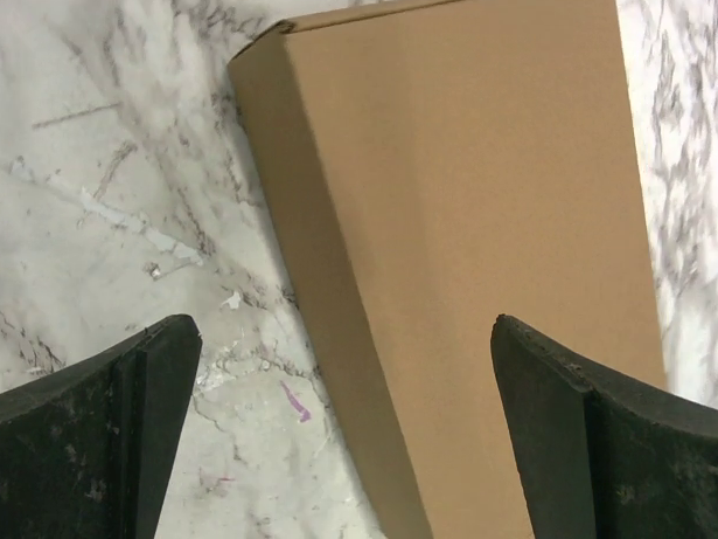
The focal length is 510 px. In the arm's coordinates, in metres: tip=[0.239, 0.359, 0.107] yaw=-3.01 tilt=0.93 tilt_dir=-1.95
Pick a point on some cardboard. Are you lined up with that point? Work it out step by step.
Cardboard: at (436, 105)
Going straight down, the gripper lands at: (235, 287)
Offset right in the image ≈ 0.061 m
Offset up in the image ≈ 0.075 m
Image right, in the arm's axes = (cos(yaw), sin(yaw)) = (cos(-3.01), sin(-3.01)) = (-0.991, -0.131)
Image up, in the arm's axes = (-sin(yaw), cos(yaw)) = (0.131, -0.991)
Move = offset right · image right + offset up · image up = 0.061 · (-0.991, -0.131) + 0.075 · (0.131, -0.991) = (-0.051, -0.082) m
Target = tip + move = (0.239, 0.359) + (-0.051, -0.082) = (0.188, 0.277) m
Length of the move = √((-0.051)² + (-0.082)²) = 0.097 m
Lined up (within 0.02 m)? 0.097 ≥ 0.02, so no
